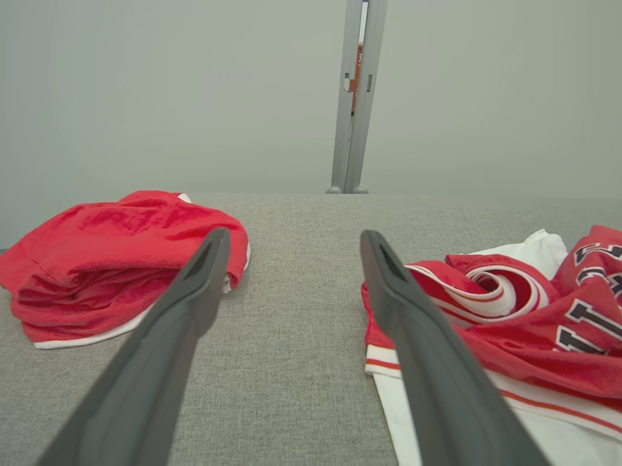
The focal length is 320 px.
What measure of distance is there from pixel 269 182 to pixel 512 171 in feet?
2.01

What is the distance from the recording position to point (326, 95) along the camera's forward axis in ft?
2.22

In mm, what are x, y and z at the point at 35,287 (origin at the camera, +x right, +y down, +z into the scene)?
(-191, 39, 202)

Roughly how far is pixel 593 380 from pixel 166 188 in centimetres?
76.9

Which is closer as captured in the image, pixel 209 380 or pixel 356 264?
pixel 209 380

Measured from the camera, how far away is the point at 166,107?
641 mm

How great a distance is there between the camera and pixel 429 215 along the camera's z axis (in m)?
0.41

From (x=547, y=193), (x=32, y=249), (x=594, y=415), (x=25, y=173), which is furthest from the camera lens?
(x=547, y=193)

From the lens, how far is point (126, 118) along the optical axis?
25.19 inches

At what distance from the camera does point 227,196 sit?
44.2cm

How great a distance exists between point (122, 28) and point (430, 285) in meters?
0.70

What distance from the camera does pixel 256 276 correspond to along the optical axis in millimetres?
288

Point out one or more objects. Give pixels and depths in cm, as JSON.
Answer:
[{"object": "garment", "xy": [583, 336], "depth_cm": 20.2}]

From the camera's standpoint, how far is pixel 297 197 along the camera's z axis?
1.454 feet

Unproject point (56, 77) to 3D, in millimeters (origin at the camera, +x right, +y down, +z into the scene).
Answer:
(-516, -317, 577)

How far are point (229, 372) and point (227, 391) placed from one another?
1.3 centimetres

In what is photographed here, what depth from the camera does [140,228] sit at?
296 millimetres

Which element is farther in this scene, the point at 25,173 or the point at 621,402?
the point at 25,173
